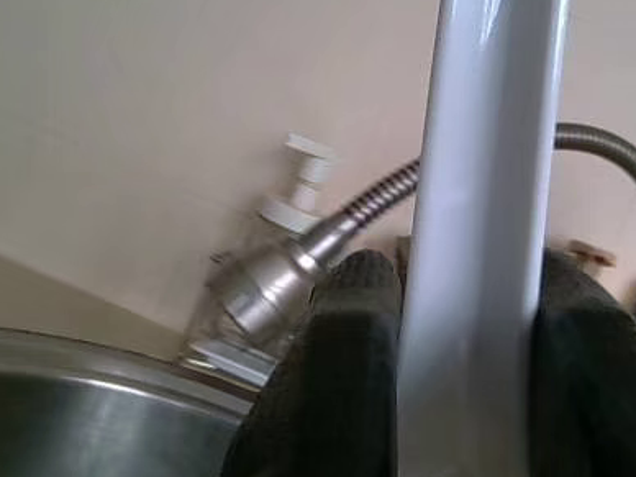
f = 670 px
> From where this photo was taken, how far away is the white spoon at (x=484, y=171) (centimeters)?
Roughly 8.6cm.
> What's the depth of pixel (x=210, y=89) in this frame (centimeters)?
Around 53.5cm.
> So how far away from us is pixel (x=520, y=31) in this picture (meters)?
That's 0.088m.
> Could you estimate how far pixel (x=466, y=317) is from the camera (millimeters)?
I'd estimate 83mm.
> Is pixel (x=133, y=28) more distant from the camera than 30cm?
yes
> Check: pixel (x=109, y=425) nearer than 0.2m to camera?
no
